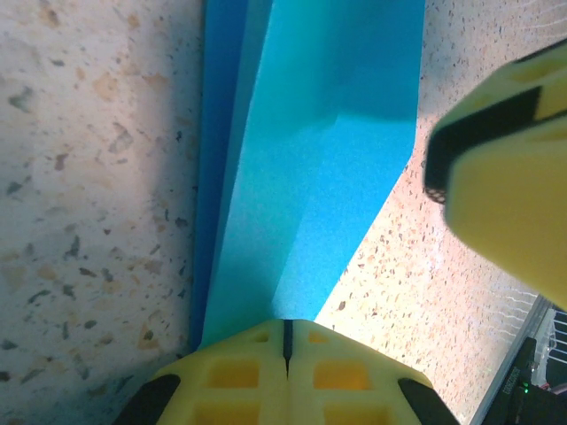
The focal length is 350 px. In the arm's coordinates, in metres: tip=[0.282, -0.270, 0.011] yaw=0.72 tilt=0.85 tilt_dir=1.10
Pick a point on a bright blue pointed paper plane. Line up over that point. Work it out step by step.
Bright blue pointed paper plane: pixel (323, 127)
Going straight down, the gripper lands at: (276, 332)
Gap right in the image ≈ 0.009 m
Gap up in the image ≈ 0.056 m
Image right, in the arm's axes = (cos(yaw), sin(yaw)) = (cos(0.72), sin(0.72)) = (0.752, 0.659)
Image up, in the arm's axes = (-sin(yaw), cos(yaw)) = (-0.659, 0.752)
Move = gap right * image right + gap up * image up = 0.009 * (0.752, 0.659) + 0.056 * (-0.659, 0.752) = (-0.030, 0.048) m
New position = tip + move = (0.282, -0.270) + (-0.030, 0.048) = (0.252, -0.222) m
Length of the move = sqrt((-0.030)^2 + 0.048^2) = 0.057 m
Lined up already (within 0.02 m)? 0.057 >= 0.02, so no
